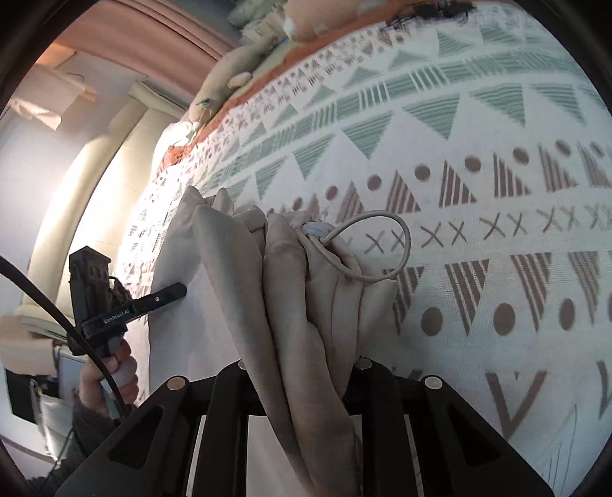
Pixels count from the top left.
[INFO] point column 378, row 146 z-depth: 0.20 meters
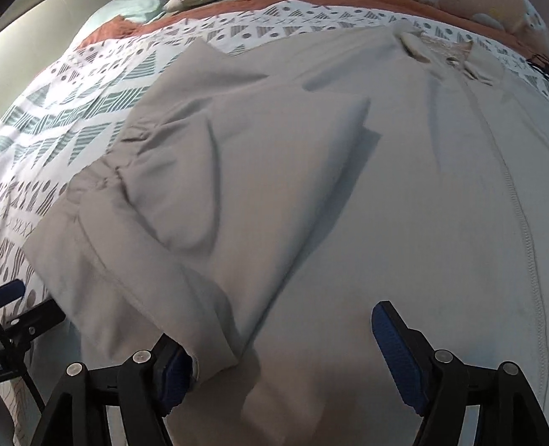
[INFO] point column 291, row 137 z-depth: 0.19 meters
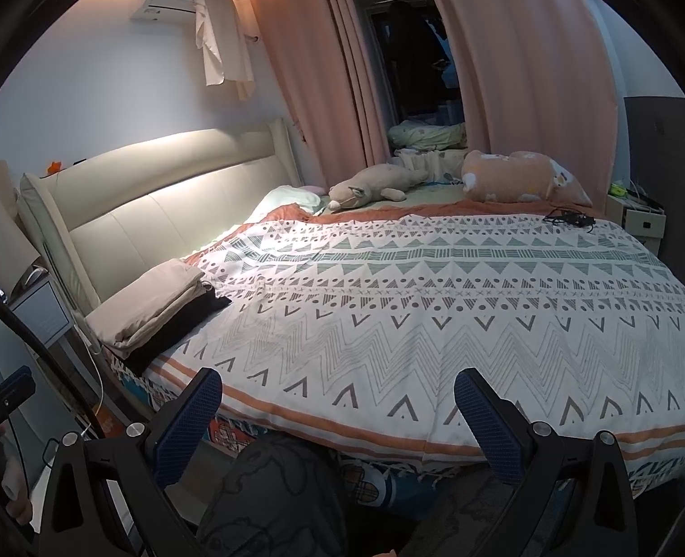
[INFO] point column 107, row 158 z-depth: 0.98 meters
